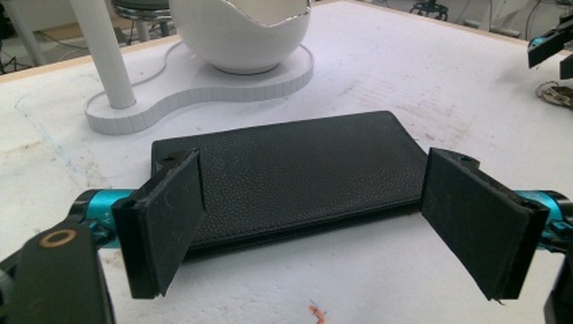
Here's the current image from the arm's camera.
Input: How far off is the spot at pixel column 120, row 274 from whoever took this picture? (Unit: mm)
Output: The depth is 144 mm.
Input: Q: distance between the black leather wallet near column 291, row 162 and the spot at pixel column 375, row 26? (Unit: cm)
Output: approx 41.7 cm
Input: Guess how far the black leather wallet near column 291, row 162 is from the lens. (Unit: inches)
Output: Roughly 7.7 in from the viewpoint.
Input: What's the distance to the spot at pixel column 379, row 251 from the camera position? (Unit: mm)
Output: It's 168 mm away.
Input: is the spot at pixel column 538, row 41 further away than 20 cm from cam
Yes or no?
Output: yes
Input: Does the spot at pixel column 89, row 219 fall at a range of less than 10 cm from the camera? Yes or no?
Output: yes
